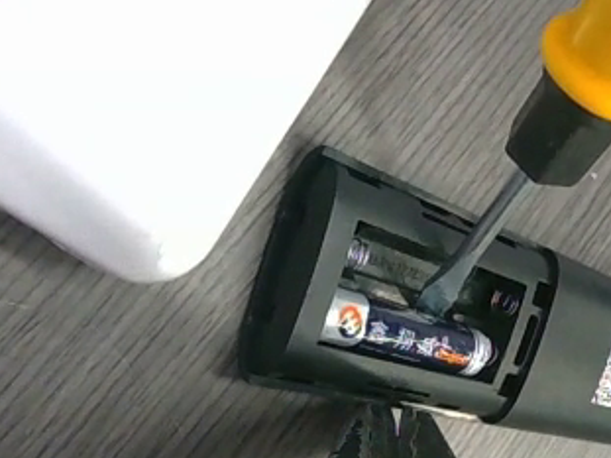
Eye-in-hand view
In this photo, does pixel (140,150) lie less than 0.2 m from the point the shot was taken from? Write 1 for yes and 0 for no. 1
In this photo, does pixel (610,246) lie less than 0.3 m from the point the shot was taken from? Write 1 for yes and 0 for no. 1
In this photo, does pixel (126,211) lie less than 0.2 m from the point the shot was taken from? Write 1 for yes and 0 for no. 1
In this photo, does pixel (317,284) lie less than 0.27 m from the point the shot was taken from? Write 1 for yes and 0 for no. 1
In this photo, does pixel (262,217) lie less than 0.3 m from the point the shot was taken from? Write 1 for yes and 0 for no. 1
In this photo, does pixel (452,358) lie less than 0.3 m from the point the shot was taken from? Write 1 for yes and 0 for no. 1
